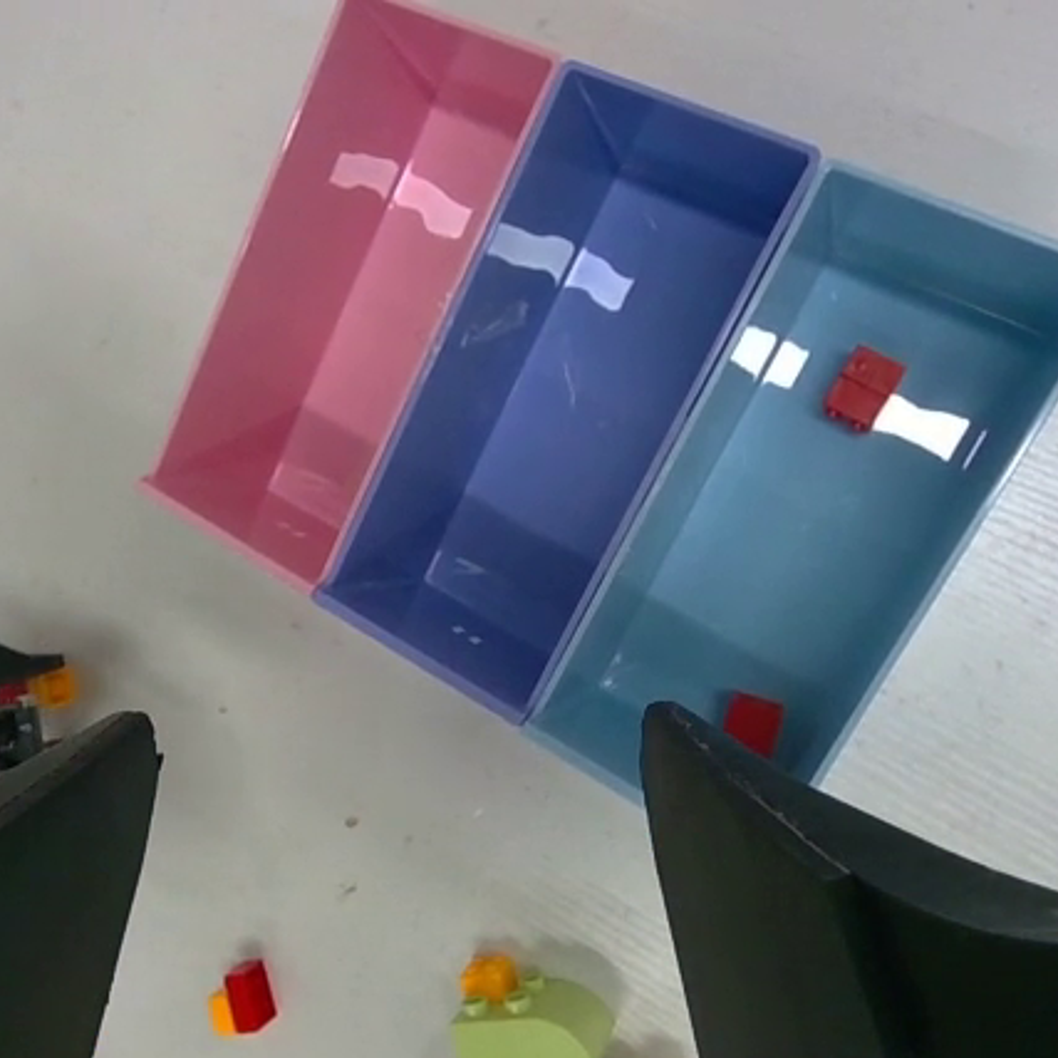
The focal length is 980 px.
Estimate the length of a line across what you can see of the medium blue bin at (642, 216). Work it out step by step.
Actual size ≈ 16.4 cm
Edge pixels: (429, 668), (695, 106)
Size in the image = √((695 − 429)² + (668 − 106)²) = 622 px
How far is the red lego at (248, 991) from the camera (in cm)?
38.6
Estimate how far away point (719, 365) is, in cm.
24.9
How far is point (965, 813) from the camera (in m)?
0.297
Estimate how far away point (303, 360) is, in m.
0.359
